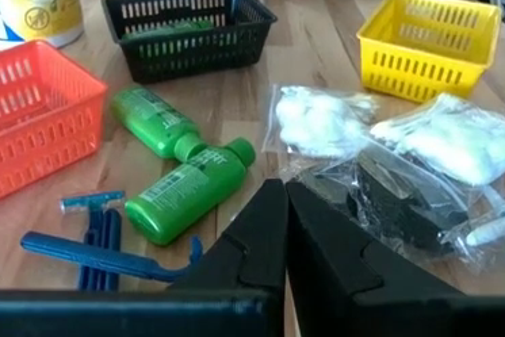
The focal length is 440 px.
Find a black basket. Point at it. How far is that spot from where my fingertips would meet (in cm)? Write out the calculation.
Where the fingertips would meet: pixel (285, 209), depth: about 11.0 cm
Black basket: pixel (179, 54), depth: about 42.1 cm
Forward = object depth - fingertip depth = 42.1 - 11.0 = 31.1 cm
Right of the fingertips: about -7.3 cm
Down from the fingertips: about -9.4 cm
Distance = sqrt(forward^2 + right^2 + down^2) = sqrt(31.1^2 + (-7.3)^2 + (-9.4)^2) = 33.3 cm
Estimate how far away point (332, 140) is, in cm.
34.2
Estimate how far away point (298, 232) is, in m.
0.085
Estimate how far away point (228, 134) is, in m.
0.370
